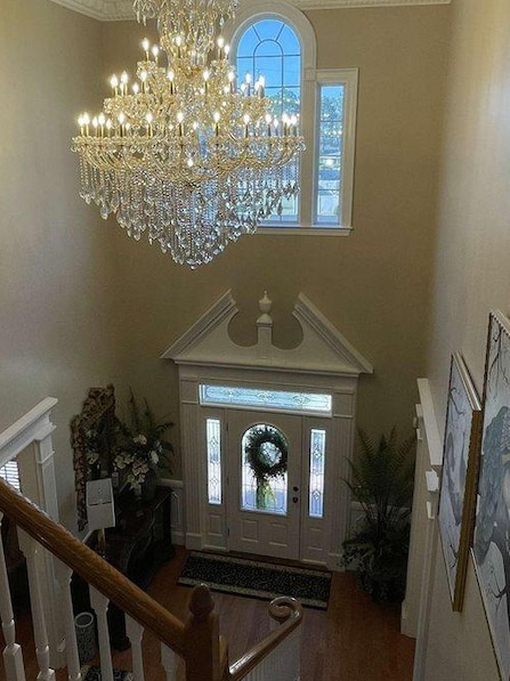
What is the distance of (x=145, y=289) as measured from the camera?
7.04 metres

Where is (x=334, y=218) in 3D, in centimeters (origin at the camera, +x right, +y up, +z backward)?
(80, 123, -651)

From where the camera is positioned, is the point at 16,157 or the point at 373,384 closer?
the point at 16,157

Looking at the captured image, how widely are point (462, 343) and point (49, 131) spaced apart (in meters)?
3.74

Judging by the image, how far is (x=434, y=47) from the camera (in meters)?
5.81

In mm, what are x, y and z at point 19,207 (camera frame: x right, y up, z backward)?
(-1832, 1041, -4950)

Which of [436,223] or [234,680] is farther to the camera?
[436,223]

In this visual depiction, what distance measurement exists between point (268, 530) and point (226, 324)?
8.15 ft

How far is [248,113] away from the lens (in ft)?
11.2

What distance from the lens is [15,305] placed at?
16.2 ft

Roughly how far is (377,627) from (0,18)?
6.31 meters

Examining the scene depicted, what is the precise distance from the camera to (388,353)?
669 cm

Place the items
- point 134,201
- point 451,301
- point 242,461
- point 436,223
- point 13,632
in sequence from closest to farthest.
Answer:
point 13,632, point 134,201, point 451,301, point 436,223, point 242,461

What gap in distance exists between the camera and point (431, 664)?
4.67 metres

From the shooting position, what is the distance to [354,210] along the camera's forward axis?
6383 millimetres

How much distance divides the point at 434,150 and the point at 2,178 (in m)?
3.81

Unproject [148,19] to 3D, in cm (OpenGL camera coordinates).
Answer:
(-102, 308, -612)

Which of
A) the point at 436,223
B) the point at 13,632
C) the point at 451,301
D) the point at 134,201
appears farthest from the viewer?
the point at 436,223

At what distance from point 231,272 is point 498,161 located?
3.98 m

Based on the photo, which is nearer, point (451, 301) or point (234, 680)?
point (234, 680)

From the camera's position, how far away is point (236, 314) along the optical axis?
6.92 m

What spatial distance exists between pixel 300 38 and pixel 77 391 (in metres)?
3.97

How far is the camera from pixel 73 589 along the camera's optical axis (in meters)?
6.05
